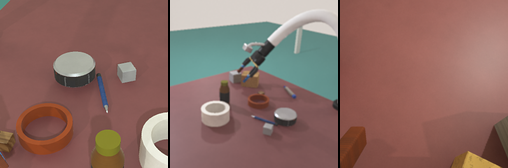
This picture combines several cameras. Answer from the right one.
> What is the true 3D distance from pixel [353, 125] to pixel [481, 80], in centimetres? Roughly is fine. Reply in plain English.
Taking depth into account, pixel [353, 125] and pixel [481, 80] are 15 centimetres apart.
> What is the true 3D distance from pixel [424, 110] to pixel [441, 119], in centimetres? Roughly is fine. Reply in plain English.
Taking depth into account, pixel [424, 110] and pixel [441, 119] are 2 centimetres apart.
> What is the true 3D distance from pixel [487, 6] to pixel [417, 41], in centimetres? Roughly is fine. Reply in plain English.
Taking depth into account, pixel [487, 6] and pixel [417, 41] are 12 centimetres apart.
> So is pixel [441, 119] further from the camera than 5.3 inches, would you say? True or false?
true
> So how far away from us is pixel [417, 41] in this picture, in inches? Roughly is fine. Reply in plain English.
The range from the camera to pixel [417, 41] is 9 inches.
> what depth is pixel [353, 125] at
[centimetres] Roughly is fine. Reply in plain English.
The depth of pixel [353, 125] is 19 centimetres.
